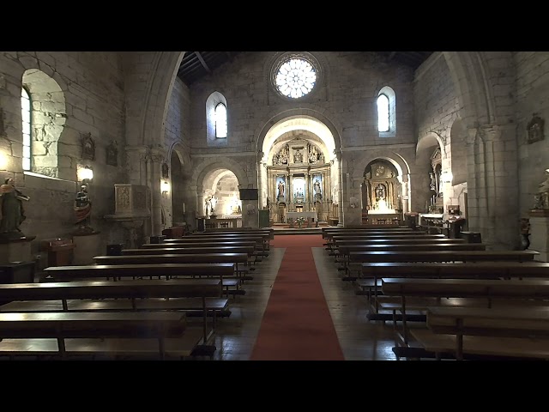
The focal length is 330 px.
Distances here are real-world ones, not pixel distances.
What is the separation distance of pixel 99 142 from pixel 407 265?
916 cm

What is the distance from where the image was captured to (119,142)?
1045 cm

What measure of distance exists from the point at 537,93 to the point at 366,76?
9227 millimetres

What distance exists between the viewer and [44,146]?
26.1 ft

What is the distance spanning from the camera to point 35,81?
7.68m

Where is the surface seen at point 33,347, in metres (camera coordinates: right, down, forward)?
(-1.89, 1.11, 2.56)

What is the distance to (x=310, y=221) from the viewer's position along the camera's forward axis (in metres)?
19.0

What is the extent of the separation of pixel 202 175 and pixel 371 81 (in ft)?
32.4

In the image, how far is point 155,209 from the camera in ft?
34.6

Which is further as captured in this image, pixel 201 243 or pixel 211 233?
pixel 211 233

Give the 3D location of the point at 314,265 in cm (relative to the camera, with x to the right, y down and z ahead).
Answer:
(95, 141, 772)

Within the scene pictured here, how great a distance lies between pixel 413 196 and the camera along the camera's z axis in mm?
15977

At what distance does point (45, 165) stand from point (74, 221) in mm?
1494

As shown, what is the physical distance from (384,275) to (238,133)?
46.9ft

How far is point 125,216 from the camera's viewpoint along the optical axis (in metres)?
8.82

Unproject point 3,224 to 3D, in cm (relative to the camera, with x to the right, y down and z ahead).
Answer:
(-477, 33, 574)

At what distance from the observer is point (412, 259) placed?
4.82 m

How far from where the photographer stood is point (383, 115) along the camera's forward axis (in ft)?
56.3

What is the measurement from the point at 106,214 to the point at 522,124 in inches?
471

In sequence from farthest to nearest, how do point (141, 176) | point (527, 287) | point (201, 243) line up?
point (141, 176) → point (201, 243) → point (527, 287)

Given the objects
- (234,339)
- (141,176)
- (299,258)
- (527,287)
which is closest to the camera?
(527,287)

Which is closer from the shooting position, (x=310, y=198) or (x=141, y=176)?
(x=141, y=176)

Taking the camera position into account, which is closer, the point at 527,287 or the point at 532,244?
the point at 527,287
